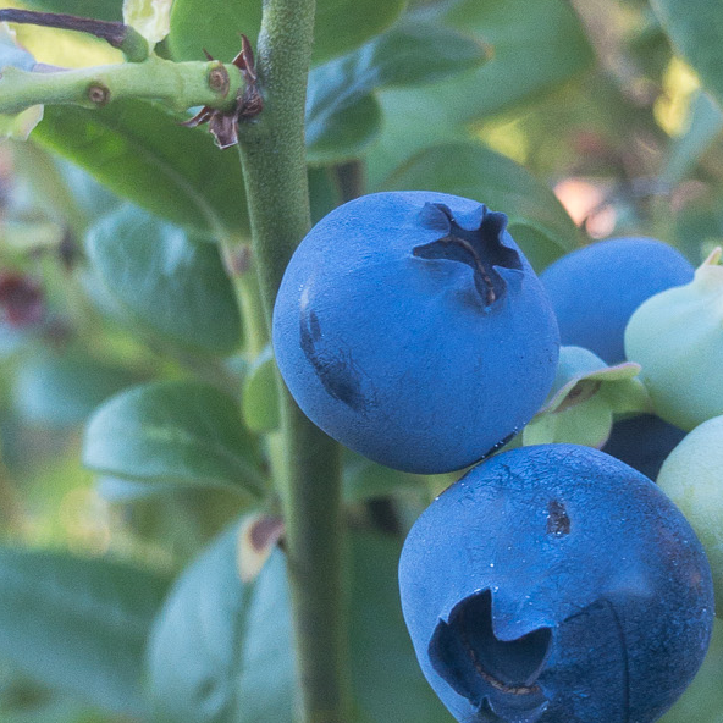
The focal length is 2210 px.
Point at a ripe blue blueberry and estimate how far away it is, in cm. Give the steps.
Pixel: (555, 601)
Endpoints: (434, 501), (674, 699)
Span in pixels = √((674 - 434)² + (699 - 501)²) = 311 px
True span ≈ 1.4 cm
Depth = focal length × true span / span in pixels = 2210 × 1.4 / 311 = 9.9 cm
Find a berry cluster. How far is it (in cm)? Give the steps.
Pixel: (555, 518)
Endpoints: (340, 208), (710, 638)
Span in pixels = √((710 - 340)² + (638 - 208)²) = 567 px
True span ≈ 2.6 cm
Depth = focal length × true span / span in pixels = 2210 × 2.6 / 567 = 10.1 cm
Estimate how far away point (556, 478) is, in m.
0.101
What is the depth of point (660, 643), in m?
0.100
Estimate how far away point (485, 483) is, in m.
0.102
